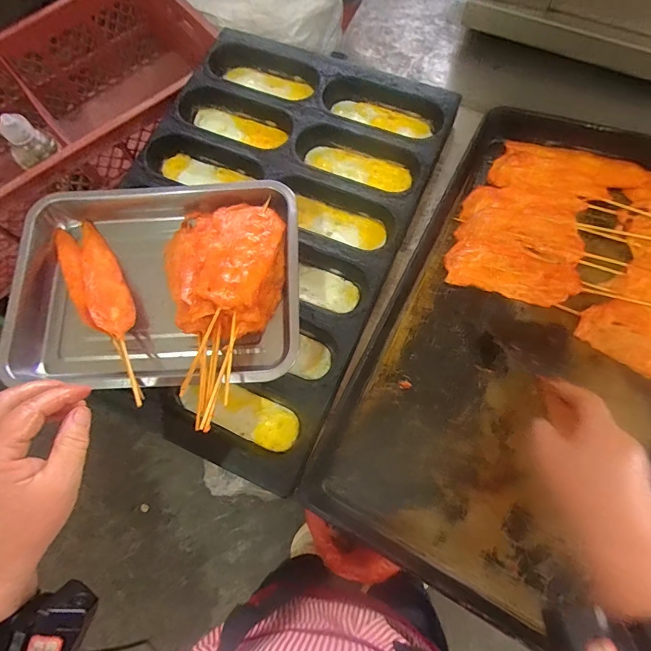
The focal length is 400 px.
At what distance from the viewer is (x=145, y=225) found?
55.4 cm

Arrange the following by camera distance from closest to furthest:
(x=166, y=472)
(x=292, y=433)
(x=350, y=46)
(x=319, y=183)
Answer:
(x=292, y=433), (x=319, y=183), (x=350, y=46), (x=166, y=472)

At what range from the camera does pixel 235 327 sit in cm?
45.7

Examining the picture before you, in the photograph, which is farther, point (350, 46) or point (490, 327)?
point (350, 46)

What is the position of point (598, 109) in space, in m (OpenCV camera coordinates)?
(0.537, -0.426, 0.794)

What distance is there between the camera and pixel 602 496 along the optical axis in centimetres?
30.0

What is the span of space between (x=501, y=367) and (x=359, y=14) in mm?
717

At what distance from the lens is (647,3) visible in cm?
64.1

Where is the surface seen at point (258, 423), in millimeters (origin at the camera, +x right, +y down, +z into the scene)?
(-84, 122, 500)

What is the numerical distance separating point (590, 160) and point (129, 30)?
0.961 metres

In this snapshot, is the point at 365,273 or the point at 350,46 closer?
the point at 365,273

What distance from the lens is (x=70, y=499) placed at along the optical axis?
280mm

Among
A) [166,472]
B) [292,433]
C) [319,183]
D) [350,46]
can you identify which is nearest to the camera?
[292,433]

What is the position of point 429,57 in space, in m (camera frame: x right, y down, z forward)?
(0.188, -0.487, 0.731)

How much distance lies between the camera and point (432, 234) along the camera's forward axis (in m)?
0.546

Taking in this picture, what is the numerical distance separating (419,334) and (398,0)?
2.206 ft

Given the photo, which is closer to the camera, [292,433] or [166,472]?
[292,433]

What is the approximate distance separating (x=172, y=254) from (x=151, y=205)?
7.9cm

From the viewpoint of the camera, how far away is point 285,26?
0.748 metres

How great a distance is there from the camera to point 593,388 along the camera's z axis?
18.77 inches

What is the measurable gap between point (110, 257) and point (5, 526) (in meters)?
0.366

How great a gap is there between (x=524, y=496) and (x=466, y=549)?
0.086 metres

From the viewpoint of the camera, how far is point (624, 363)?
1.540 feet
